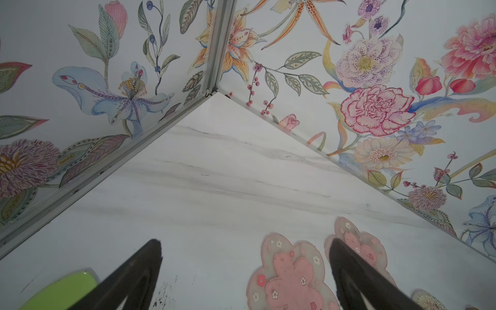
[request] Gripper-to-pink flower coaster @ column 289, row 277 alignment offset, please. (in inches) Roughly is fine. Don't use digits.
[reply] Three inches right / eight inches down
[request] Gripper-to-green brush @ column 62, row 292 alignment offset, please. (in inches) Roughly is fine. Don't use digits.
[reply] Eight inches left / five inches down
